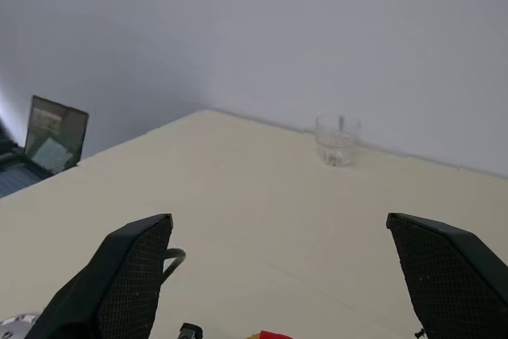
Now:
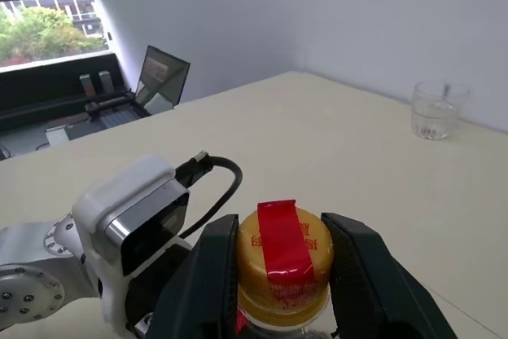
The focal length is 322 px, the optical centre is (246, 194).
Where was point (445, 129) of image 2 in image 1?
[348, 156]
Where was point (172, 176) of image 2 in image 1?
moved
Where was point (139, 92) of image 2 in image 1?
[30, 146]
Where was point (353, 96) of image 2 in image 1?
[261, 131]
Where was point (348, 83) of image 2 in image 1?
[253, 119]
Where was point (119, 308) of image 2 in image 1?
out of view
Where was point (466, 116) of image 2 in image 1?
[359, 141]
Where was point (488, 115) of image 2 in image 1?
[376, 139]
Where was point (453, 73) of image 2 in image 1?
[343, 106]
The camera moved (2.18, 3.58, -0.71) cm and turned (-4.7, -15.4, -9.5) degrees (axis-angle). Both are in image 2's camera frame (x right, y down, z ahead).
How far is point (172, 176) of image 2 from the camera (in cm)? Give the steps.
Same point in image 1: it moved, so can't triangulate
Depth by eye ~ 15.6 cm
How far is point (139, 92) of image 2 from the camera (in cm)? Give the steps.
Same point in image 1: (30, 146)
Lens distortion: small
Without the rotation = (30, 146) rotated by (4.7, 15.4, 9.5) degrees = (147, 101)
Shift in y = 101 - 92 = 9 px, too small to triangulate
Depth by eye ~ 108.8 cm
